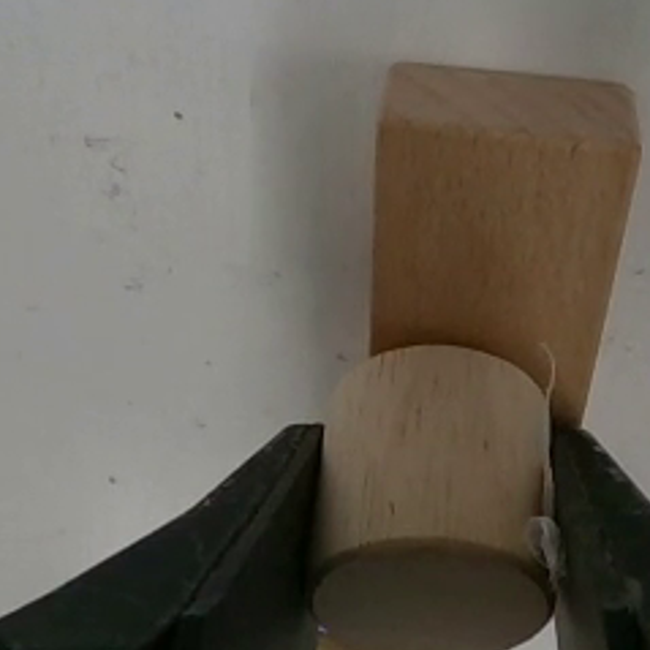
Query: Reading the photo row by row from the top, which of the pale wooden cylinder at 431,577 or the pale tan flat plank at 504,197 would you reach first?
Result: The pale tan flat plank
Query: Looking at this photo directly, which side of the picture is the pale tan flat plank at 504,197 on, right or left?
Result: Right
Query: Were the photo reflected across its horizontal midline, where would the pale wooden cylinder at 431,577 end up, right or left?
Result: Right
